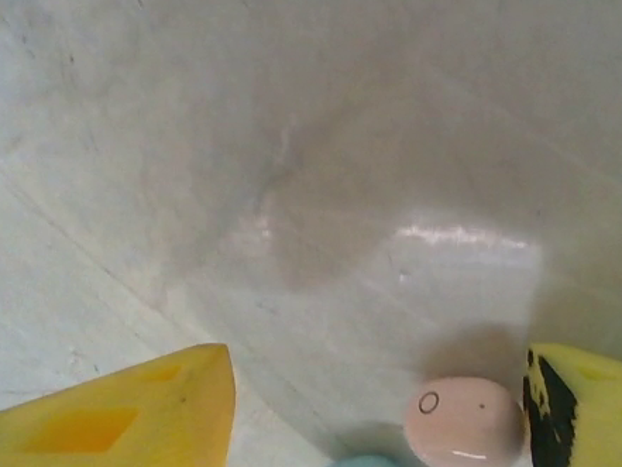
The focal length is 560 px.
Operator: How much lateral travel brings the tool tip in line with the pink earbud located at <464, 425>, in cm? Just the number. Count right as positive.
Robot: +1.5
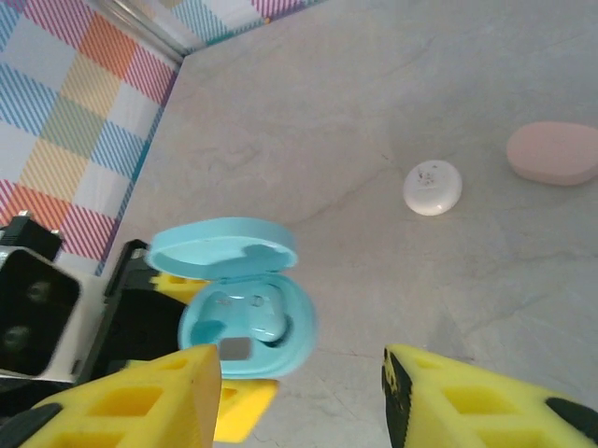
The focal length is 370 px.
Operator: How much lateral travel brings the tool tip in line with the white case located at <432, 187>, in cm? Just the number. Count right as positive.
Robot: +11.3
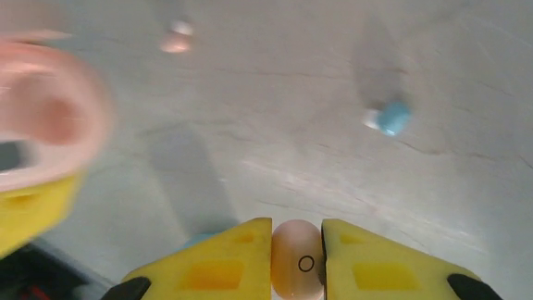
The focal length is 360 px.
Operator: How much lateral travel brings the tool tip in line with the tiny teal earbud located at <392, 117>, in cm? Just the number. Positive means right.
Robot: +5.9
